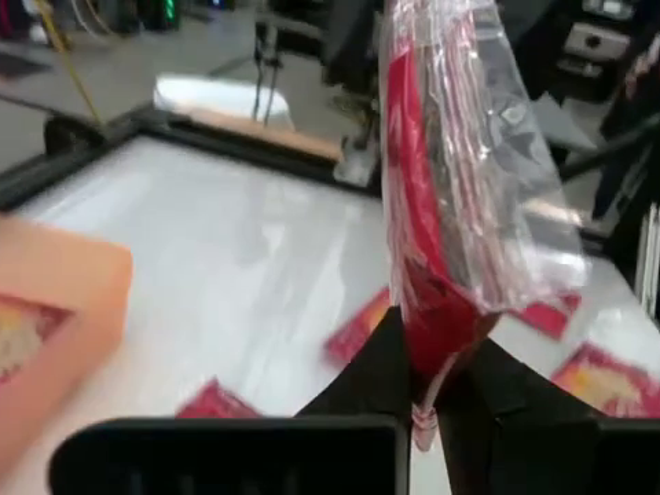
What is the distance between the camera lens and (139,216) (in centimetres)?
50.5

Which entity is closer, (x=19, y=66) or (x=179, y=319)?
(x=179, y=319)

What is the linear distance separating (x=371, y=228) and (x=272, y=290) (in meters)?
0.185

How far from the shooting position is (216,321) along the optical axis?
1.303 feet

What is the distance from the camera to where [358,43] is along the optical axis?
186 millimetres

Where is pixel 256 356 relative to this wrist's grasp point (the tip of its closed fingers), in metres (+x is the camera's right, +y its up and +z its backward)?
(-0.081, -0.069, -0.264)

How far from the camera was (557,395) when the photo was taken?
5.9cm

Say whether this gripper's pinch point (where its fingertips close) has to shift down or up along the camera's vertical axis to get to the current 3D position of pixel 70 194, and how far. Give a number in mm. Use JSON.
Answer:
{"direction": "up", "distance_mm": 78}

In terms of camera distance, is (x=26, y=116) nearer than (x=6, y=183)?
No

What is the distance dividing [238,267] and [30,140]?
7.811 feet

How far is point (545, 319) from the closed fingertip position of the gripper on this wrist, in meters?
0.424

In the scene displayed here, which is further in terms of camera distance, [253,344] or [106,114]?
[106,114]

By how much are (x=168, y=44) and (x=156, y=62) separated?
618mm

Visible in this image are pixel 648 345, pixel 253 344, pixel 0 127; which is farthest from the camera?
pixel 0 127

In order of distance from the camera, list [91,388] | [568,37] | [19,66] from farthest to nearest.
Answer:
[19,66], [91,388], [568,37]

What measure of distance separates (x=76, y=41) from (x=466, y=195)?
4.397m

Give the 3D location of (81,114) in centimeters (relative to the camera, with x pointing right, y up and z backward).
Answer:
(-139.7, 75.1, -267.1)

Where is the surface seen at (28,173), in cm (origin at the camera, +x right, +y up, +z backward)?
(-31.9, 7.8, -50.7)

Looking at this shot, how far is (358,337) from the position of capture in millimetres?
392

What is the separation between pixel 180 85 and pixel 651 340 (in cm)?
152.4

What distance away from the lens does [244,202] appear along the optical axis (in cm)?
56.8

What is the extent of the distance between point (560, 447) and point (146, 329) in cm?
38.1

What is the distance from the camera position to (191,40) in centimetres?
447.2

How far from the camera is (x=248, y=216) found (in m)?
0.546

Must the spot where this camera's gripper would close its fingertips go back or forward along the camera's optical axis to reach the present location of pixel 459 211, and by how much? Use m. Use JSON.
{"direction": "back", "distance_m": 0.046}

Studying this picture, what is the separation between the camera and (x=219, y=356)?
1.200 feet

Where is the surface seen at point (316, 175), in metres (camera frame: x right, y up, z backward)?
(-0.017, 0.104, -0.649)
